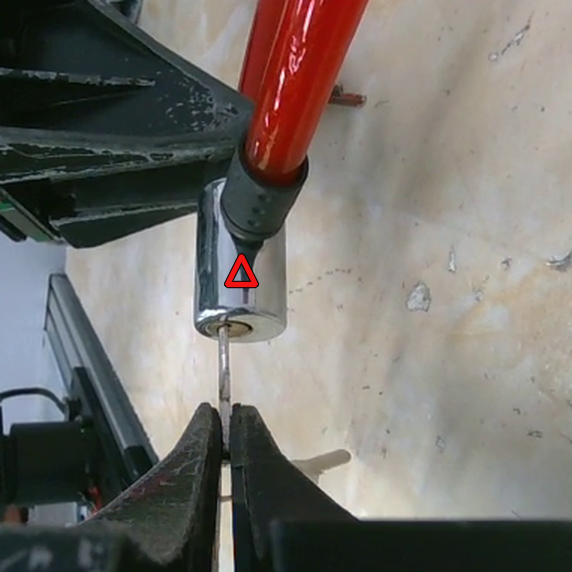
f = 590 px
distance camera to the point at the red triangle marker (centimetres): 14.8
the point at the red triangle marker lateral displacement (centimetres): 0.2 right
